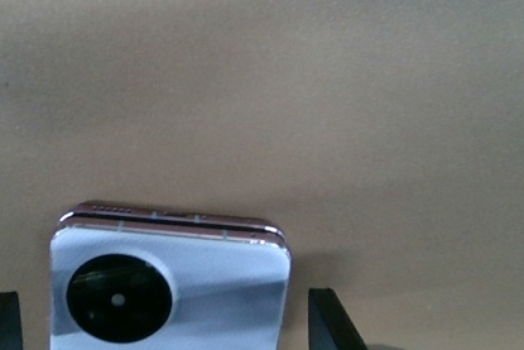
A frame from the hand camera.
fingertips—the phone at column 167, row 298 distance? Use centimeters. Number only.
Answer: 2.6
